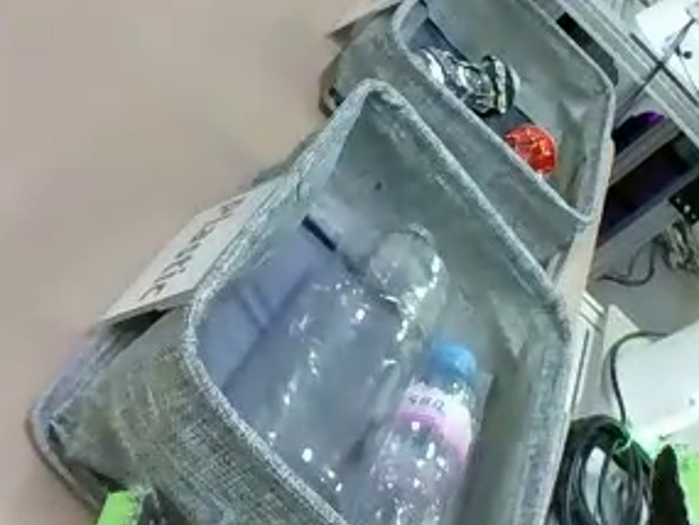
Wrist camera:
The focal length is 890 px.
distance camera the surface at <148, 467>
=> 35 cm.
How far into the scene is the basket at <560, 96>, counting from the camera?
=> 88 cm.
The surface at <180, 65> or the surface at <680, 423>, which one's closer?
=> The surface at <180, 65>.
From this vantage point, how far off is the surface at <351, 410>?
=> 52 cm.
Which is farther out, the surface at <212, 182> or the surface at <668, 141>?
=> The surface at <668, 141>.
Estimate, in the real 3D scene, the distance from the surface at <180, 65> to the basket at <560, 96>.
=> 44 cm.
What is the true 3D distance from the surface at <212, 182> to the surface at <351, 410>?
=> 17 cm.
